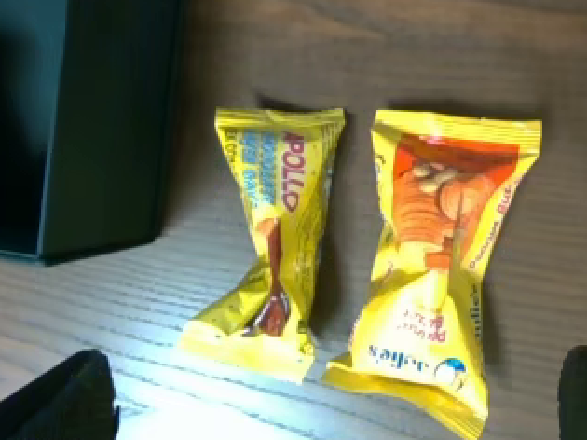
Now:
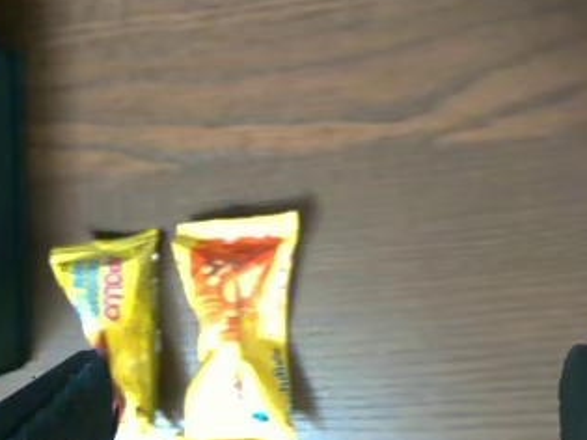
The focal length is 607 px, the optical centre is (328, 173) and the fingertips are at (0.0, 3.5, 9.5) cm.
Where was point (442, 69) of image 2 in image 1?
out of view
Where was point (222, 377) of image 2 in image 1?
[417, 308]
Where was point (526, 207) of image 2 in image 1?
out of view
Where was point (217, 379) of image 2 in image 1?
[408, 309]
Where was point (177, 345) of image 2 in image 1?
[345, 255]
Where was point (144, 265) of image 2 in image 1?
[328, 151]
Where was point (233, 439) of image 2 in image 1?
[410, 381]
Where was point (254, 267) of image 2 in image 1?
[484, 181]
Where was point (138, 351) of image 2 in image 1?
[305, 254]
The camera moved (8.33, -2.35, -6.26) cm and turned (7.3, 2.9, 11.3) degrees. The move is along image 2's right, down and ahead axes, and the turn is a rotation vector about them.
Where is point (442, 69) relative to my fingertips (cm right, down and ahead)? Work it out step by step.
Match in image 1: out of view, so can't triangulate
Estimated depth: about 31.5 cm
Right of the camera = (x - centre x) * depth / focal length = (442 - 328) * 31.5 / 607 = 5.9 cm
Down from the camera = (y - centre y) * depth / focal length = (69 - 173) * 31.5 / 607 = -5.4 cm
From the fingertips = (right, down, depth) - fingertips = (5.9, -5.4, 31.5) - (0.0, 3.5, 9.5) = (5.9, -8.9, 22.0) cm
Between the fingers? no
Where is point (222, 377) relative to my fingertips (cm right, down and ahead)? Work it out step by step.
Match in image 1: (417, 308)
Lens distortion: small
With the camera's turn undone = (417, 308) rotated by (-7.3, -2.9, -11.3) degrees = (422, 372)
Shift in x = 422 - 222 = 200 px
Pixels from centre = 422 - 328 = 94 px
Depth = (focal length * move right - pixels from centre * move ahead) / shift = (607 * 8.33 - 94 * (-6.26)) / 200 = (5056.31 - (-588.44)) / 200 = 5644.75 / 200 = 28.2 cm
Right of the camera = (x - centre x) * depth / focal length = (222 - 328) * 28.2 / 607 = -4.9 cm
Down from the camera = (y - centre y) * depth / focal length = (377 - 173) * 28.2 / 607 = 9.5 cm
From the fingertips = (right, down, depth) - fingertips = (-4.9, 9.5, 28.2) - (0.0, 3.5, 9.5) = (-4.9, 6.0, 18.7) cm
Between the fingers? no
